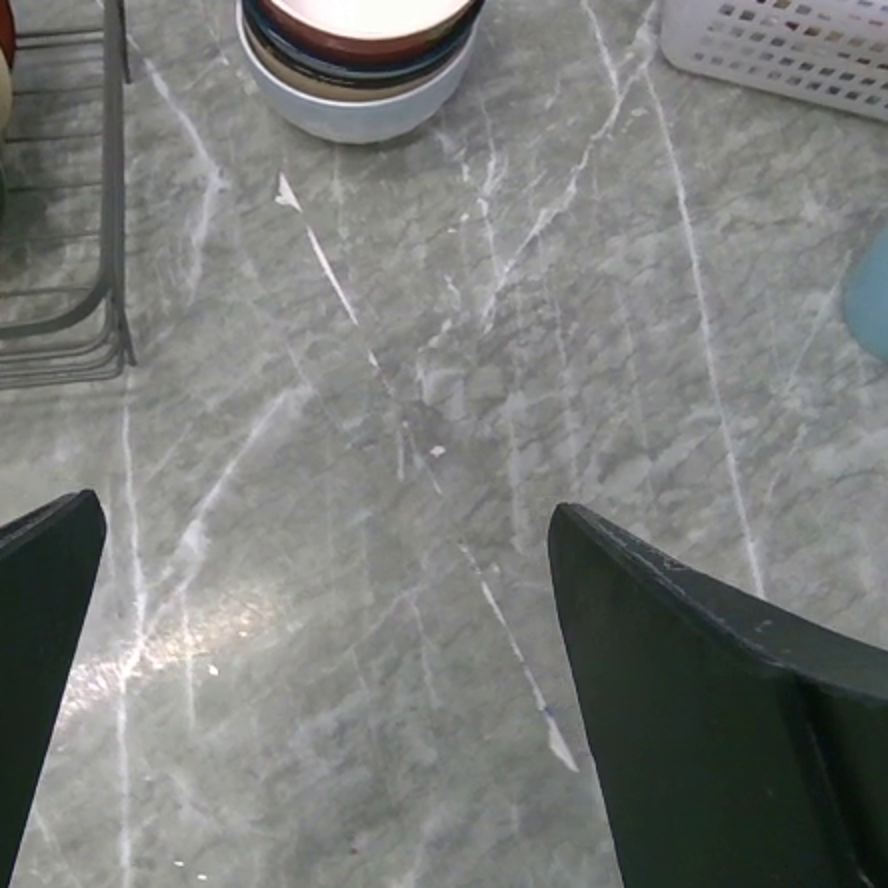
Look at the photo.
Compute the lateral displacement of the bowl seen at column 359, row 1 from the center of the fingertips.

To be in line with the bowl seen at column 359, row 1, the fingertips should slide 0.4 cm to the right.

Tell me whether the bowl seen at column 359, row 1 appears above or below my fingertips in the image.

In the image, the bowl seen at column 359, row 1 is above the fingertips.

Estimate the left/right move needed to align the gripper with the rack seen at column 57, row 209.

The side offset from the fingertips to the rack seen at column 57, row 209 works out to 15.6 cm to the left.

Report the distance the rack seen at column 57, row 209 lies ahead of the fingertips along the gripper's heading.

In the pointing direction, the distance still to close between the jaws and the rack seen at column 57, row 209 is 27.1 cm.

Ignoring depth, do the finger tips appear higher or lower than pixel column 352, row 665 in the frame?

In the frame, the finger tips appear higher than pixel column 352, row 665.

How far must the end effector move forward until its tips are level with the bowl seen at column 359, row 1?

The remaining forward travel before the fingers are even with the bowl seen at column 359, row 1 is 30.1 cm.

